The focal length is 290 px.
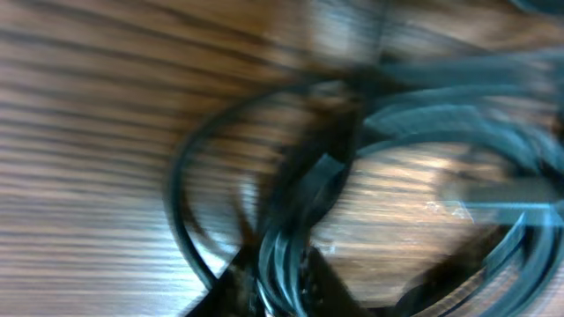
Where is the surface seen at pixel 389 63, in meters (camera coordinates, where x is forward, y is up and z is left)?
(0.072, 0.024, -0.027)

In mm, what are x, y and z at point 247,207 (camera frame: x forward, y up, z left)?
(89, -15, 11)

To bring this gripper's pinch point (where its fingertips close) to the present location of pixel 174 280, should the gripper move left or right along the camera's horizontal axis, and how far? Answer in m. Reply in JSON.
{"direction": "left", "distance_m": 0.037}

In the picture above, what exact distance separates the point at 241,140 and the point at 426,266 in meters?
0.090

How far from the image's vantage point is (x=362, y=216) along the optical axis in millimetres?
95

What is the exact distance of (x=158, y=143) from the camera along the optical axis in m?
0.075

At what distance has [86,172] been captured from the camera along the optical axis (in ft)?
0.252

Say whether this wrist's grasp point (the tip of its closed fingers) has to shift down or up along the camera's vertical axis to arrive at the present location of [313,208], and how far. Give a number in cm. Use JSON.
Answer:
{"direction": "up", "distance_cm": 1.8}

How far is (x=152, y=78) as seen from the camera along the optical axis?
0.221 ft

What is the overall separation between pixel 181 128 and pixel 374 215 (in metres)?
0.066

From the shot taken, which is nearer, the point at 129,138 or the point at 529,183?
the point at 129,138

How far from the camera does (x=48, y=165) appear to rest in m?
0.075

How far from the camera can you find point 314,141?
80mm

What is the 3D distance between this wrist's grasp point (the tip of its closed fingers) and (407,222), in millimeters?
46

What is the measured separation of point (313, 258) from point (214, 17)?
2.63 inches

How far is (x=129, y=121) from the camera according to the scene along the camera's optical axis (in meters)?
0.071

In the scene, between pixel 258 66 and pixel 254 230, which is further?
pixel 254 230

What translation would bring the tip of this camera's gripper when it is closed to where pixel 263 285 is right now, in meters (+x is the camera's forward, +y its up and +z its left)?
(0.003, -0.010, 0.006)

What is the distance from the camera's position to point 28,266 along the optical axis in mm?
91

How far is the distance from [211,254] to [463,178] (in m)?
0.087

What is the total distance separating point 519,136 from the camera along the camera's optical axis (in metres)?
0.086

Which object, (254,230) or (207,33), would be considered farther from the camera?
(254,230)

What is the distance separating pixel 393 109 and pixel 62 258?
0.111 meters

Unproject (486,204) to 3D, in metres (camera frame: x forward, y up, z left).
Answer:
(0.098, -0.016, -0.071)

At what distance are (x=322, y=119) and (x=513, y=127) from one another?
0.058 metres
